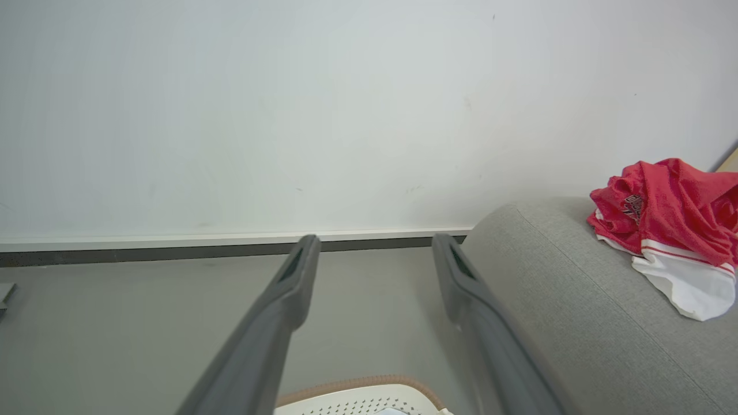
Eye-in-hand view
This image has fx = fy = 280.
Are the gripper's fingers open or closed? They are open.
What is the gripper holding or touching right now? The gripper is not holding anything.
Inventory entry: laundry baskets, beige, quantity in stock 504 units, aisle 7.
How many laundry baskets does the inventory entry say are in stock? The entry lists 504 units in stock.
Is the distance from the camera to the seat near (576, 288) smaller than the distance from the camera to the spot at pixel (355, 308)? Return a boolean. True
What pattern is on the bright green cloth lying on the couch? The cloth is red and white, not green.
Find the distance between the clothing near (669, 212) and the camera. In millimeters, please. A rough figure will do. Approx. 370 millimetres.
